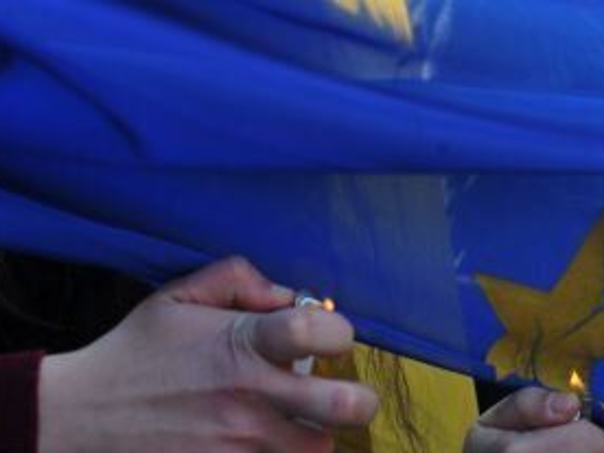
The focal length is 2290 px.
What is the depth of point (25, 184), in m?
1.134
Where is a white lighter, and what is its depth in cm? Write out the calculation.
Location: (309, 305)
Edges: (303, 375), (314, 296)
Size in the image = sqrt((314 - 303)**2 + (375 - 296)**2) = 80 px
Real size ~ 3.8 cm
Depth = focal length * real size / size in the image = 2290 * 3.8 / 80 = 108.8 cm
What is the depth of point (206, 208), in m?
1.158
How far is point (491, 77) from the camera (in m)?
1.141
